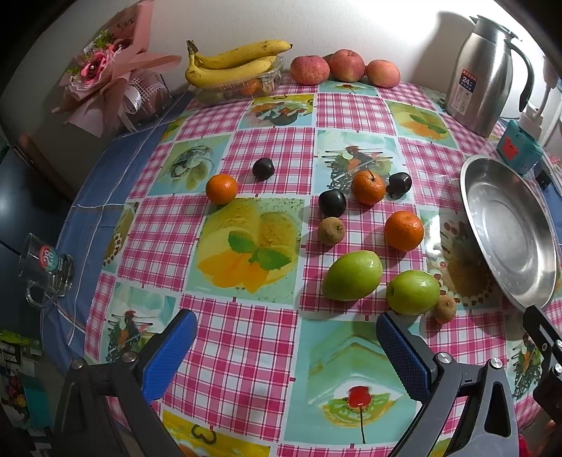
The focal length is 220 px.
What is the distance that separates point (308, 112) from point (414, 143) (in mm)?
174

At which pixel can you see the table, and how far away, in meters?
(246, 338), 0.180 meters

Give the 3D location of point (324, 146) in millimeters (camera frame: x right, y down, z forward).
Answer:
(53, -134, 263)

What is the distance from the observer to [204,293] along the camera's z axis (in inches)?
8.04

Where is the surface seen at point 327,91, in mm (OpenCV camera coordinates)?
(82, -296, 327)

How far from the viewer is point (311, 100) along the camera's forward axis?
0.314 meters

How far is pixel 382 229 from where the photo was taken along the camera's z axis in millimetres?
208

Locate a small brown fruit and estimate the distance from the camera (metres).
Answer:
(445, 308), 0.147 metres

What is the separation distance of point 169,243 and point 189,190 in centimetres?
7.8

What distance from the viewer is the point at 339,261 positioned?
0.562ft

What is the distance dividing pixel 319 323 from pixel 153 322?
0.176 m

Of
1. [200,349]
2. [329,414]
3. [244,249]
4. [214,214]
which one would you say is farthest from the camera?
[214,214]

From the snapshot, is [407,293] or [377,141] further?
[377,141]

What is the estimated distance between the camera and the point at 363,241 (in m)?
0.206

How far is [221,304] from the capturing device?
0.197m

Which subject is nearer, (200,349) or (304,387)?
(304,387)

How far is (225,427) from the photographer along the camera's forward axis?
0.451 feet

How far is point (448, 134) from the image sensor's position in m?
0.254

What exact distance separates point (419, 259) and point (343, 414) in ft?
0.540
